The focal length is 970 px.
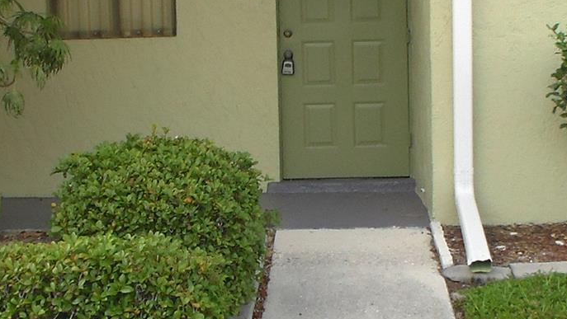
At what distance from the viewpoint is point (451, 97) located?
6850mm

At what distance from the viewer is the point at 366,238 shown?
22.3 ft

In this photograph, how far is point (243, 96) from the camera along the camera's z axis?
27.3 feet

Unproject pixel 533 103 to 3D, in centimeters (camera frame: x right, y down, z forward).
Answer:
(175, -39, 686)

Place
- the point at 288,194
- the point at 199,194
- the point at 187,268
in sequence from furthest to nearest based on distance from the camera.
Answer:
the point at 288,194, the point at 199,194, the point at 187,268

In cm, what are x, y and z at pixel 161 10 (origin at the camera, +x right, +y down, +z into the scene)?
(-106, -130, 838)

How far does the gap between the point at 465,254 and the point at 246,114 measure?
2680 millimetres

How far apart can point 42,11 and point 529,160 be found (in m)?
4.30

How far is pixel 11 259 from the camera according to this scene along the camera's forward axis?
161 inches

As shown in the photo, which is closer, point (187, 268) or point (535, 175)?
point (187, 268)

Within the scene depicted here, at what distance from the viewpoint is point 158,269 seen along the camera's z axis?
13.4ft

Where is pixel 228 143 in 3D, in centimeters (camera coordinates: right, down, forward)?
(-48, -14, 836)

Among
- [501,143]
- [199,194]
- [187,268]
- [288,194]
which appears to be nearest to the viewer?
[187,268]

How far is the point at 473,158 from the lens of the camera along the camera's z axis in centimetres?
688

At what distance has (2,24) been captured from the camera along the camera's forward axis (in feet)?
21.0

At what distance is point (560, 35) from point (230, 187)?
8.70 ft

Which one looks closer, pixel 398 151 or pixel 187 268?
pixel 187 268

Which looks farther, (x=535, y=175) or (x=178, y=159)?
(x=535, y=175)

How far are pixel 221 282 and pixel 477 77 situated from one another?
315 cm

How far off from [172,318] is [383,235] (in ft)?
10.2

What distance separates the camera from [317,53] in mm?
8445

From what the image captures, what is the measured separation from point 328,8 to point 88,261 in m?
4.83

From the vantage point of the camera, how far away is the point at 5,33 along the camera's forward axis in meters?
6.49
